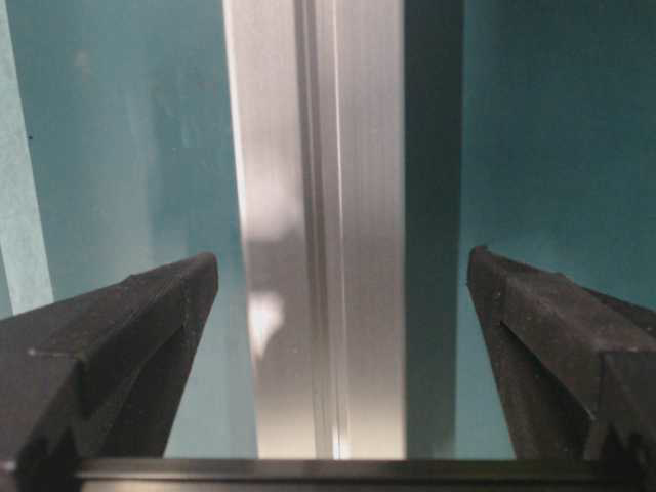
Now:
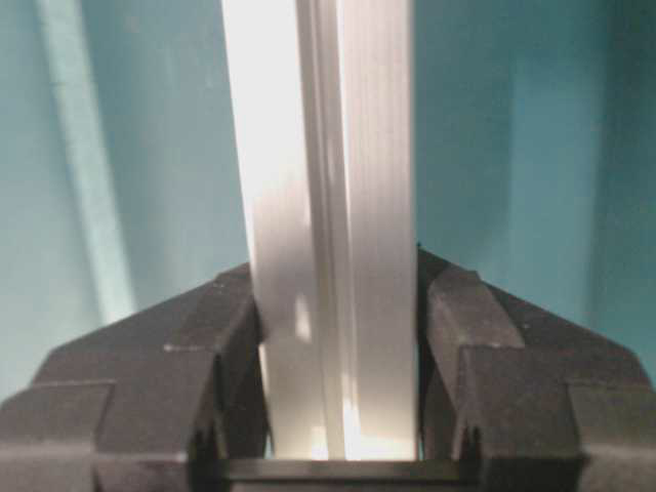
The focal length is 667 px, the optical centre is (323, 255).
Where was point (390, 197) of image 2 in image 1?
moved
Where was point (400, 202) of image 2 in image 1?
moved
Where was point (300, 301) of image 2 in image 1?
moved
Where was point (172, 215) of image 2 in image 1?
hidden
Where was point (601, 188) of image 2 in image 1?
out of view
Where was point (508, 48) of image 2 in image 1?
[597, 94]
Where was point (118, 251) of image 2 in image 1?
hidden
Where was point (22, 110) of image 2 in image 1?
out of view
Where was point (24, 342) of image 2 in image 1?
out of view
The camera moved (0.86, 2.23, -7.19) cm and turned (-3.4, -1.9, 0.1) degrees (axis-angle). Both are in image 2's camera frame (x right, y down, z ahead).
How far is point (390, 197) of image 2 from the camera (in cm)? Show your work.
Match in image 1: it moved, so can't triangulate
Estimated depth ~ 11.6 cm
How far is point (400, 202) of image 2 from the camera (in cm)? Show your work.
Match in image 1: it moved, so can't triangulate
Estimated depth ~ 11.6 cm
